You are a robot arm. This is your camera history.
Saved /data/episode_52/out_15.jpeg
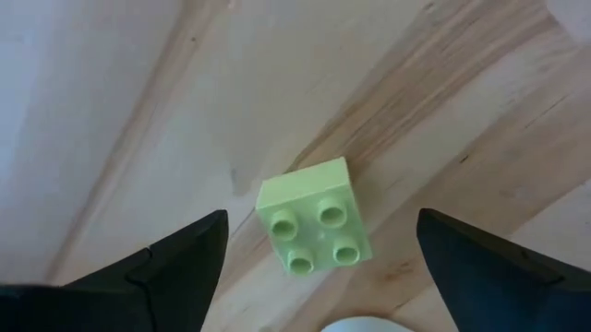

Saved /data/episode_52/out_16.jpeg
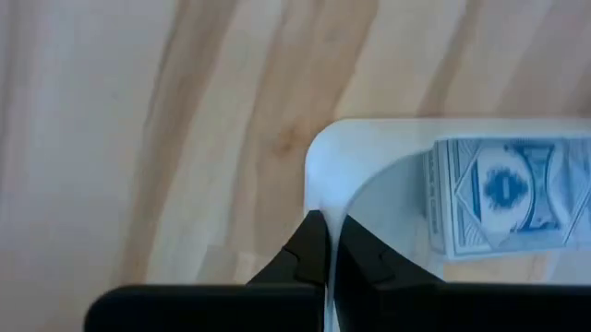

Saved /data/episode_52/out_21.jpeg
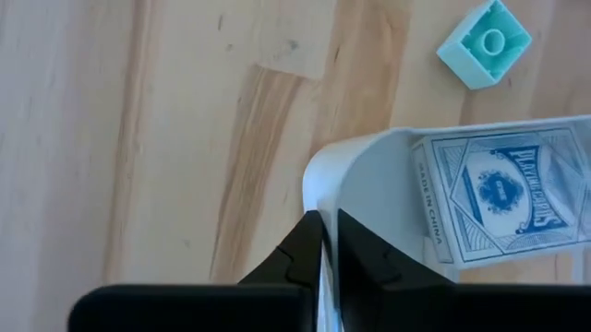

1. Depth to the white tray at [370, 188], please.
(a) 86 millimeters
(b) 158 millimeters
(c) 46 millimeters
(b) 158 millimeters
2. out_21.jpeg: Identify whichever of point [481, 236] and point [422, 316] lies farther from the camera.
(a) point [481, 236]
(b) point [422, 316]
(a) point [481, 236]
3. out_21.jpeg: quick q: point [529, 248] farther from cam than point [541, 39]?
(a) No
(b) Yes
(a) No
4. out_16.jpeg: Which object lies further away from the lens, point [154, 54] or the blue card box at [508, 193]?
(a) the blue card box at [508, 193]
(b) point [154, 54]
(a) the blue card box at [508, 193]
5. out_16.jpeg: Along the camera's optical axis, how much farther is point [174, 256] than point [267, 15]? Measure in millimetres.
29 millimeters
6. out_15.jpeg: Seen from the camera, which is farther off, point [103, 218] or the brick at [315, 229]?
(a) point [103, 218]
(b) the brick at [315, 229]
(a) point [103, 218]
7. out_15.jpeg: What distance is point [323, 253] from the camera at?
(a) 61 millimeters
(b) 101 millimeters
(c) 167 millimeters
(b) 101 millimeters
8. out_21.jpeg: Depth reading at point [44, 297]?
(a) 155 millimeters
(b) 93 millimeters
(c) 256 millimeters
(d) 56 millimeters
(a) 155 millimeters
